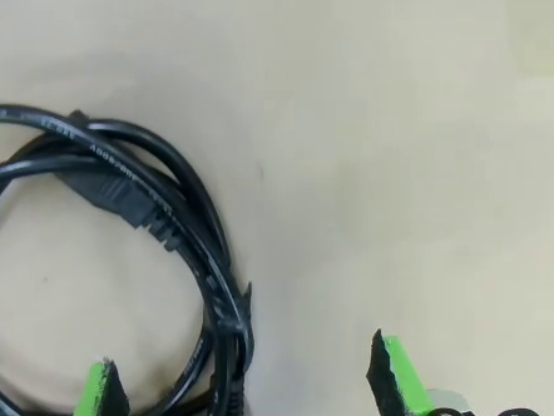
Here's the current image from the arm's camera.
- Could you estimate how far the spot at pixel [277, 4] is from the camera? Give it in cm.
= 15.8
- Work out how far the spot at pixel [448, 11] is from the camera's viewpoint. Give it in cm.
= 16.5
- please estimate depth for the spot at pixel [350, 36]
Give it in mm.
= 164
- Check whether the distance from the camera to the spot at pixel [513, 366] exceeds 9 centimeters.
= Yes
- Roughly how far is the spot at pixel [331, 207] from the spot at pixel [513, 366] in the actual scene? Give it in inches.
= 5.5
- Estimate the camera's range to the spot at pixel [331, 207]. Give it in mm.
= 179
